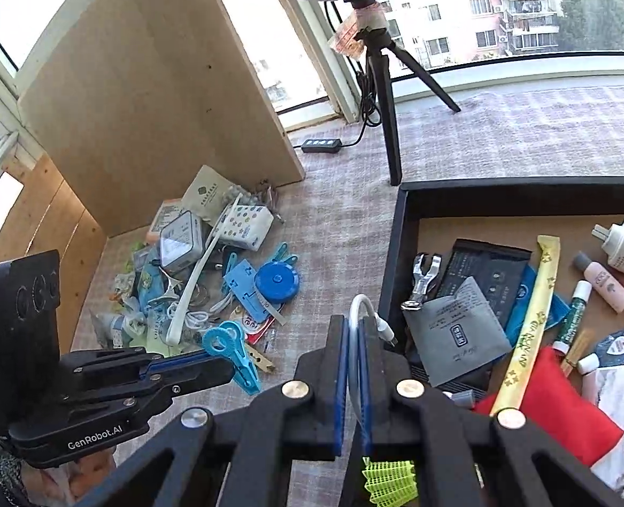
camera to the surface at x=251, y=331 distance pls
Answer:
36.3 centimeters
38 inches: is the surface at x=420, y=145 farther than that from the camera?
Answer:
no
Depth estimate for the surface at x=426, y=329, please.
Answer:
26.3 centimeters
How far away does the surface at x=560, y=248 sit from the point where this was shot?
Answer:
25.4 centimeters
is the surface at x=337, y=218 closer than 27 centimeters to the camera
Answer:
no
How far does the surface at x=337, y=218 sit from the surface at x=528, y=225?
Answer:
22.3 centimeters
